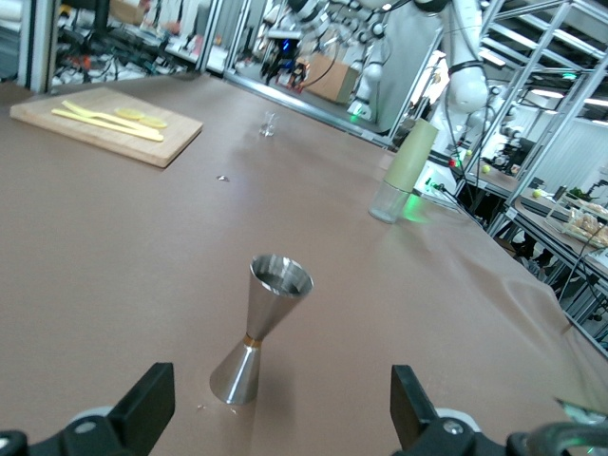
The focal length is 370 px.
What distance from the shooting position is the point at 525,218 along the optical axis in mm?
1919

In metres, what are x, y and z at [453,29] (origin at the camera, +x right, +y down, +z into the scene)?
(0.424, -0.586, 1.057)

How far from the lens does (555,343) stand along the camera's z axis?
0.627 meters

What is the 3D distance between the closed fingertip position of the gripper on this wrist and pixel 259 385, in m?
0.169

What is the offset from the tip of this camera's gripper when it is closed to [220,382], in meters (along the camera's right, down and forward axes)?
(-0.059, 0.059, 0.133)

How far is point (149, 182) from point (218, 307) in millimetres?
281

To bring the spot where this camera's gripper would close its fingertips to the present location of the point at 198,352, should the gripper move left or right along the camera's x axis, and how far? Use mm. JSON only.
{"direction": "left", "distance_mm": 85}

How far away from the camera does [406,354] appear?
43.6cm

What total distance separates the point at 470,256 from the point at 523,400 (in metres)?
0.468

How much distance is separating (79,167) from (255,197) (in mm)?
279

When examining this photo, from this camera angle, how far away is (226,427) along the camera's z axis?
0.884 feet

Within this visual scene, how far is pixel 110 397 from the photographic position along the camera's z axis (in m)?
0.255

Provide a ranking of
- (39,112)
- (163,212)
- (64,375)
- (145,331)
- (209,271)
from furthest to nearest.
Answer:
1. (39,112)
2. (163,212)
3. (209,271)
4. (145,331)
5. (64,375)

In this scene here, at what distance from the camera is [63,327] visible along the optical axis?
11.37 inches

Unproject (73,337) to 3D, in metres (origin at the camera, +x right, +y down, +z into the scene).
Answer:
(-0.182, 0.082, 0.284)

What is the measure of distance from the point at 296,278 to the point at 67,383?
0.570 feet

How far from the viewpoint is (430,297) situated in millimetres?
597

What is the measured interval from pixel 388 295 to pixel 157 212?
0.349 m

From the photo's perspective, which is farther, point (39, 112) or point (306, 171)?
point (306, 171)

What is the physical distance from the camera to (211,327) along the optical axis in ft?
1.156

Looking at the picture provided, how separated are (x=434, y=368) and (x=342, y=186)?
0.613m

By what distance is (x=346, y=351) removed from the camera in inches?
15.73

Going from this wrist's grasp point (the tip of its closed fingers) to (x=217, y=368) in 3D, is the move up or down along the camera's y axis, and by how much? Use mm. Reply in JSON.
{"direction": "down", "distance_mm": 52}

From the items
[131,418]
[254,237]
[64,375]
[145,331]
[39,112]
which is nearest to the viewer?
[131,418]

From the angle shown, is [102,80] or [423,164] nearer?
[423,164]

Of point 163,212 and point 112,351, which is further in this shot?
point 163,212

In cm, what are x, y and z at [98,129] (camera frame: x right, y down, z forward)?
(-35.6, -17.5, 62.3)
